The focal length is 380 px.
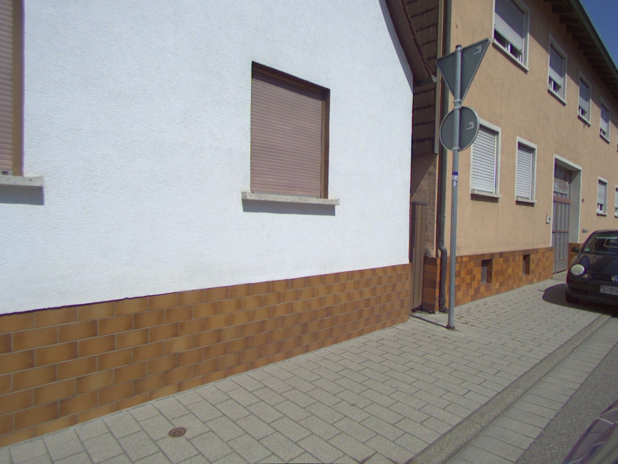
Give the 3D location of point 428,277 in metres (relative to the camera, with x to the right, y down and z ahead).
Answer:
(1.94, 0.70, 6.29)

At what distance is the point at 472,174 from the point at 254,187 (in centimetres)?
496

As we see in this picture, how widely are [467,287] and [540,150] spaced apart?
504 centimetres

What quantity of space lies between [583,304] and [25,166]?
8.67m

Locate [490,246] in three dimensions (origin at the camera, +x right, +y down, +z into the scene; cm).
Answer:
(365, 29, 782)

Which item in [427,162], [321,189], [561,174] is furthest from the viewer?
[561,174]

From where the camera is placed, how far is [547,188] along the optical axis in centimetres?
1029

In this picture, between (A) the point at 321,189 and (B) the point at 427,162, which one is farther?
(B) the point at 427,162

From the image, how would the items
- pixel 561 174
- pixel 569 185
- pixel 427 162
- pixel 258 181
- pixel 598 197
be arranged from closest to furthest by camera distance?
1. pixel 258 181
2. pixel 427 162
3. pixel 561 174
4. pixel 569 185
5. pixel 598 197

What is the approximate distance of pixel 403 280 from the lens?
5.49m

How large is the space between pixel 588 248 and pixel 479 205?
2602 mm

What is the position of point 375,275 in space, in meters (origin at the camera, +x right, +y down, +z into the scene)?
(0.86, 0.54, 5.00)

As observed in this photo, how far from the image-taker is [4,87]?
2.34m

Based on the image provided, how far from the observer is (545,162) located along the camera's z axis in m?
10.1

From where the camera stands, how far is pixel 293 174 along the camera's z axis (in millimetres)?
4081

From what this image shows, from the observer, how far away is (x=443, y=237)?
246 inches

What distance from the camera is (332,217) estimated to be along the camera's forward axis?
443cm

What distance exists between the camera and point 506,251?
26.9ft

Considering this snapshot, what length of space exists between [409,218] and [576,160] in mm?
9822

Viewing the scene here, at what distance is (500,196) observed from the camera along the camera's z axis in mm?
8056

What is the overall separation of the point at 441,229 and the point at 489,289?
2.35 metres

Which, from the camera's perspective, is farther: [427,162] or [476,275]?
[476,275]

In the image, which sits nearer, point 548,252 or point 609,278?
point 609,278
